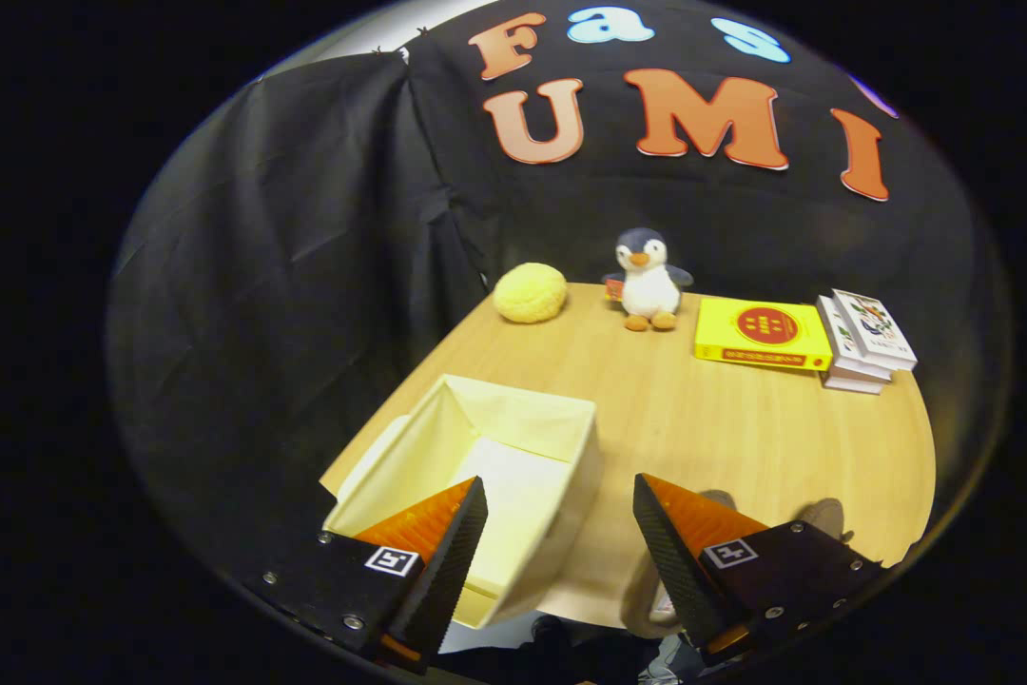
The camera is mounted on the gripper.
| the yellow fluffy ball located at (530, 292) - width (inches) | 7 |
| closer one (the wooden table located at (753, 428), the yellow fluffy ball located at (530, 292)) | wooden table |
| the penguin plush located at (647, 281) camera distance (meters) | 0.59 |
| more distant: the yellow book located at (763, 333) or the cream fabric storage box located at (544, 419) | yellow book |
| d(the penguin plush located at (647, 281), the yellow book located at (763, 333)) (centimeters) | 26 |
